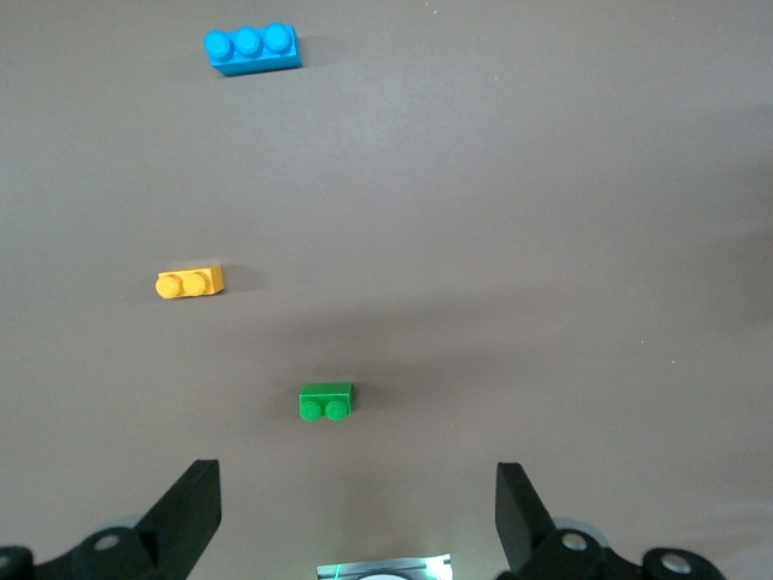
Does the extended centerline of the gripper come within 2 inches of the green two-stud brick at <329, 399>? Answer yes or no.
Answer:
no
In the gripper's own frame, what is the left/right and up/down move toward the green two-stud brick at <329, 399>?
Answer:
6.6 centimeters to the left / 10.1 centimeters down
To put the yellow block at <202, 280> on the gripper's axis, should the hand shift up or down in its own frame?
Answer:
up
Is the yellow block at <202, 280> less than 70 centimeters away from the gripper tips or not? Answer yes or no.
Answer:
yes
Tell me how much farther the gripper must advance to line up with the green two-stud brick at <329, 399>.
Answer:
40.4 centimeters
